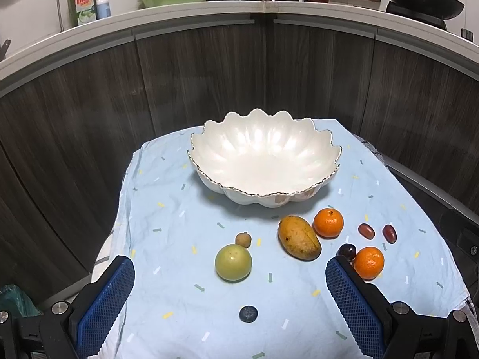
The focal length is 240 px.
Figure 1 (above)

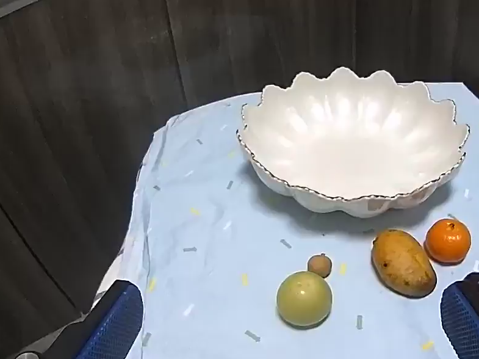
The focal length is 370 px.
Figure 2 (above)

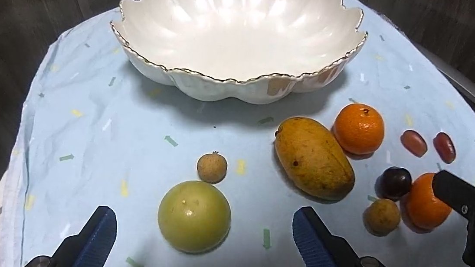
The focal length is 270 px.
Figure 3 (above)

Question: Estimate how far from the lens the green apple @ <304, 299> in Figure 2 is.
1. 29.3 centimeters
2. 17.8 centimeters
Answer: 1.

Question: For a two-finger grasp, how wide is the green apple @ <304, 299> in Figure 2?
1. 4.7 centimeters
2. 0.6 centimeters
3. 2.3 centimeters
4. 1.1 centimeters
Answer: 1.

